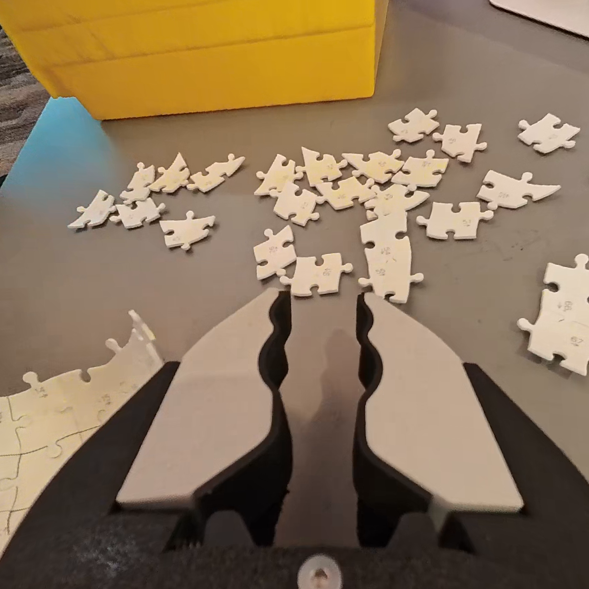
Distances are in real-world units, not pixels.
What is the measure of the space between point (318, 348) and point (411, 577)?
14.2cm

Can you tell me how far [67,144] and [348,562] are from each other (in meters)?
0.42

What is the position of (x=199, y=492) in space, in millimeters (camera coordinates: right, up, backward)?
(-16, -35, -62)

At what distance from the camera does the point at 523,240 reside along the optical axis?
19.3 cm

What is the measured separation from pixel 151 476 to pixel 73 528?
0.042 feet

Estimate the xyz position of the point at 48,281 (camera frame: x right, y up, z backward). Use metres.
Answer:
(-0.165, 0.006, -0.266)

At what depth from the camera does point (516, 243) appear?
193 millimetres

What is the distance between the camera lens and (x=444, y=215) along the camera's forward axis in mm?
213

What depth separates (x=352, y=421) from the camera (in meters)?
0.16

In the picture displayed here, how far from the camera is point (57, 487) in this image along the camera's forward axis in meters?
0.07

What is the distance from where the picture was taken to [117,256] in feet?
0.87

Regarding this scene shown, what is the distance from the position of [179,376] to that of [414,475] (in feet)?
0.19

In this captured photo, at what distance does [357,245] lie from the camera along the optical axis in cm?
22.0

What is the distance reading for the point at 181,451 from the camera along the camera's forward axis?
0.07 metres

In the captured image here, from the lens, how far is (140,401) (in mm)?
82

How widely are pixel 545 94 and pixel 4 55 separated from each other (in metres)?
3.61

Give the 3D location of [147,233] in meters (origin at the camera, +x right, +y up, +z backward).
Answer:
(-0.101, 0.040, -0.272)
